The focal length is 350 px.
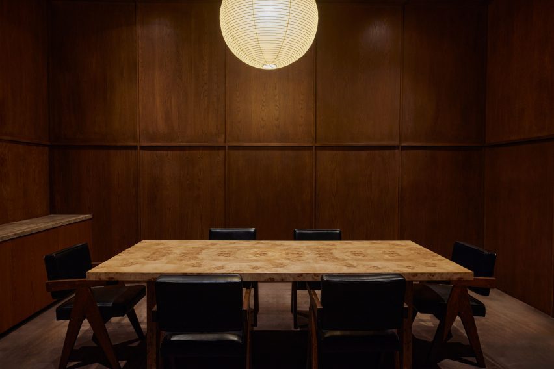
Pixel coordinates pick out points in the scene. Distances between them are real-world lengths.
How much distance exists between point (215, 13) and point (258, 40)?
2.43 m

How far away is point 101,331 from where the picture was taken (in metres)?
2.26

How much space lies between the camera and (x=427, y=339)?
283cm

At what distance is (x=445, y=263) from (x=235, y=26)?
6.42 ft

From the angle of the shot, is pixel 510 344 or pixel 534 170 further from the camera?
pixel 534 170

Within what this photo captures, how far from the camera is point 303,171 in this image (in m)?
4.29

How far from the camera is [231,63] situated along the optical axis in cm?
421

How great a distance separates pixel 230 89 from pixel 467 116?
9.43 feet

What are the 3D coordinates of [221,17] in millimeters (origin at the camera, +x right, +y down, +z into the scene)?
(-349, -1048, 2223)

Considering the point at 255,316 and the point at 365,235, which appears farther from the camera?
the point at 365,235

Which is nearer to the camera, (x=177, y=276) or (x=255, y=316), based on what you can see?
(x=177, y=276)

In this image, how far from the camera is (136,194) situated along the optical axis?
14.0ft

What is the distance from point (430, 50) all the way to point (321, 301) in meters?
3.66

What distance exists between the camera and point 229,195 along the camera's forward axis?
4.28 m

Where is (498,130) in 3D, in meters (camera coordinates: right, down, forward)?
(2.53, -0.61, 4.05)

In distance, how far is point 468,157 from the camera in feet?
14.1

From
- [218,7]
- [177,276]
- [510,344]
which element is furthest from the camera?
[218,7]

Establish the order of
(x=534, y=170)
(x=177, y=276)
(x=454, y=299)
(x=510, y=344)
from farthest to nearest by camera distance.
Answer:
(x=534, y=170) → (x=510, y=344) → (x=454, y=299) → (x=177, y=276)

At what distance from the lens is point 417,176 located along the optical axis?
170 inches

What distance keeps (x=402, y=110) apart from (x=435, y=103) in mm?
420

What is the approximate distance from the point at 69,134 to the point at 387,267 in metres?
3.92

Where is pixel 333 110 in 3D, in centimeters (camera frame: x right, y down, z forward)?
(68, -90, 426)

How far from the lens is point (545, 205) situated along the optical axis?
337 cm
